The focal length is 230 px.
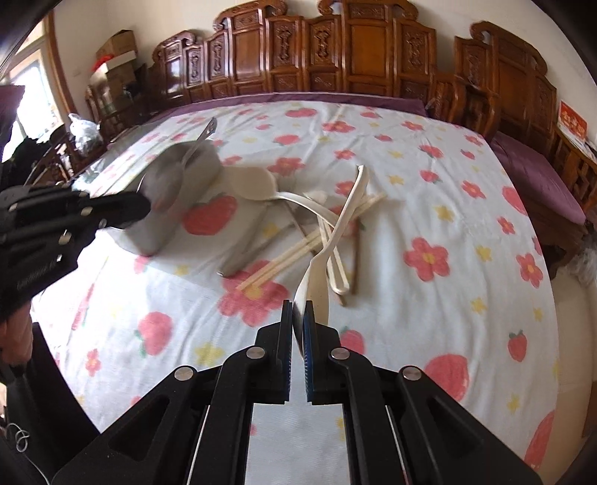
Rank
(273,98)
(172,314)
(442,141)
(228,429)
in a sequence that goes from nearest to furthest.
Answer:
1. (228,429)
2. (172,314)
3. (442,141)
4. (273,98)

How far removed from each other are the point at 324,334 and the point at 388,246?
0.540 feet

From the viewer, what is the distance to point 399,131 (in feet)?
1.325

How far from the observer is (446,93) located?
0.528m

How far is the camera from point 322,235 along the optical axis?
0.801 feet

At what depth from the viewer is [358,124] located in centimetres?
42.7

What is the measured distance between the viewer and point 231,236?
0.856 feet

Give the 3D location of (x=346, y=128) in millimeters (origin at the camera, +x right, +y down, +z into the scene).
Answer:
(101, -252, 416)

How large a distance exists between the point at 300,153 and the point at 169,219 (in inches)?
9.14

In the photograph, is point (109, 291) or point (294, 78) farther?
point (294, 78)

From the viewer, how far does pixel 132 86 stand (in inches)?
42.59

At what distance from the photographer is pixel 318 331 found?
0.318 ft

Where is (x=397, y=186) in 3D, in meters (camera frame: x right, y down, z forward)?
(0.139, -0.091, 0.288)

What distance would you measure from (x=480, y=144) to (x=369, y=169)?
0.368 metres

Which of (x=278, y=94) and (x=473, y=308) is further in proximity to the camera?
(x=278, y=94)

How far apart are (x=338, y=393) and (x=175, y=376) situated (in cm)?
5.7

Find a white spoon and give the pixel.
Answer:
[336, 231]

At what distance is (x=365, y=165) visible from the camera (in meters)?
0.324
